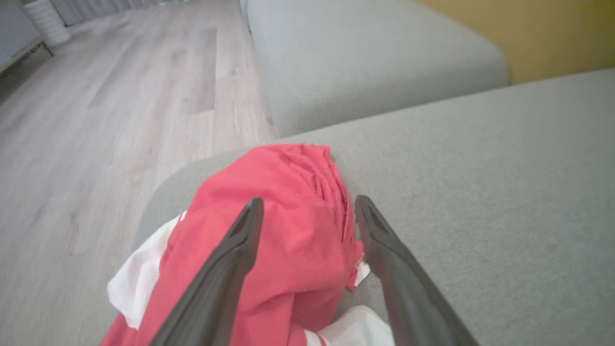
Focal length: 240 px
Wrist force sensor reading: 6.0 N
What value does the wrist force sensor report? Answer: 6.0 N
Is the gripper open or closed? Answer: The gripper is open.
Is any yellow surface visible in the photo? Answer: Yes, a yellow surface is visible in the upper right of the photo.
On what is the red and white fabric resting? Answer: The red and white fabric is resting on a grey upholstered surface.
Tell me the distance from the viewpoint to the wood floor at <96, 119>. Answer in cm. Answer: Roughly 115.0 cm.
